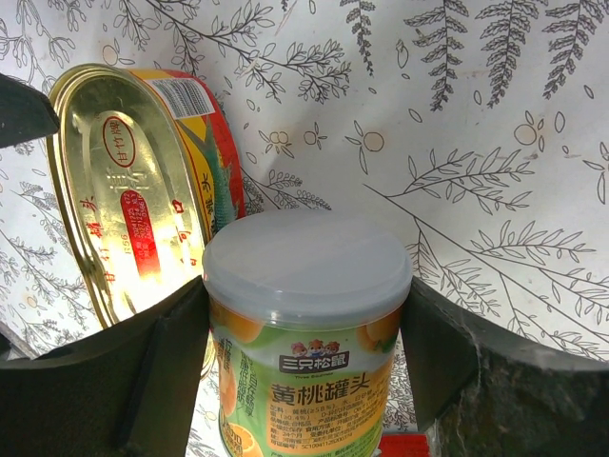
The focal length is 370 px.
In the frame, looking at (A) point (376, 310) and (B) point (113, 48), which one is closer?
(A) point (376, 310)

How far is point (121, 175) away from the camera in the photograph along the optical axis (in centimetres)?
15.1

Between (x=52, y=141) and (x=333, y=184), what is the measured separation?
11.8 cm

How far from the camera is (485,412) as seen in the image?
7.3cm

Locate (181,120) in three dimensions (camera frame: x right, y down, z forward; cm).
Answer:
(-4.7, -4.1, 13.6)

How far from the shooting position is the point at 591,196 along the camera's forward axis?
13.5cm

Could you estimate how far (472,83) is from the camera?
134 millimetres

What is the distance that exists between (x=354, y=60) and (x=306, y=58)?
0.02m

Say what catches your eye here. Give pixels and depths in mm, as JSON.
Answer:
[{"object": "small can", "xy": [306, 382], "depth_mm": 113}, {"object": "oval tin", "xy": [133, 190], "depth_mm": 152}]

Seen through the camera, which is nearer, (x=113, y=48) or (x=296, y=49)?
(x=296, y=49)

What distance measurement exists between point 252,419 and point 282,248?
5.9 centimetres

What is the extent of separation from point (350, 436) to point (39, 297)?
0.835 feet

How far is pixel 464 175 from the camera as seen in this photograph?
14.7 cm

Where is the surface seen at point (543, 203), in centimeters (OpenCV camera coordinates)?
(9.0, -1.1, 14.1)

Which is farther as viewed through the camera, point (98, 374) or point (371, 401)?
point (371, 401)

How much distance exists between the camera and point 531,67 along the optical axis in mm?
127

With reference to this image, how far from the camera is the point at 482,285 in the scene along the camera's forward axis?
0.527 feet

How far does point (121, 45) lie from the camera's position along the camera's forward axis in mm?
174
